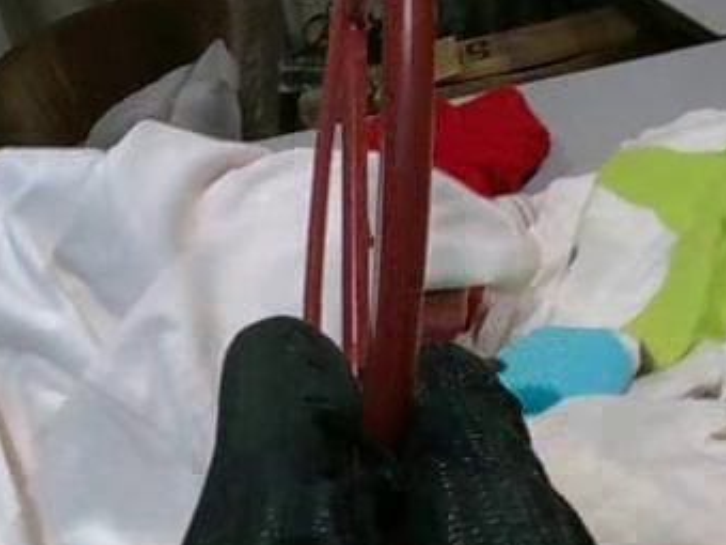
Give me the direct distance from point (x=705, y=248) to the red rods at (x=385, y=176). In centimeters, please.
The 3D distance between point (x=705, y=248) and the red rods at (x=385, y=176) comes to 31.1 centimeters.
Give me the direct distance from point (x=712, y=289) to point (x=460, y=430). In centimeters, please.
The 3D distance between point (x=712, y=289) and point (x=460, y=430) comes to 27.5 centimeters.
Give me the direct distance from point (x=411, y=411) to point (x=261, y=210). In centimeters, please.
The 3D distance between point (x=411, y=411) and point (x=261, y=210) comes to 19.6 centimeters.
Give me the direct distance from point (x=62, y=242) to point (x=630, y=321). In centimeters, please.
The 3D distance between point (x=62, y=242) and point (x=630, y=321) comes to 19.6 centimeters.
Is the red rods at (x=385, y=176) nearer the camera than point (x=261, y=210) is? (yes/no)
yes
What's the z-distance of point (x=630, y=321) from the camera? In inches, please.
Relative to the camera, point (x=630, y=321) sits at a depth of 12.3 inches.
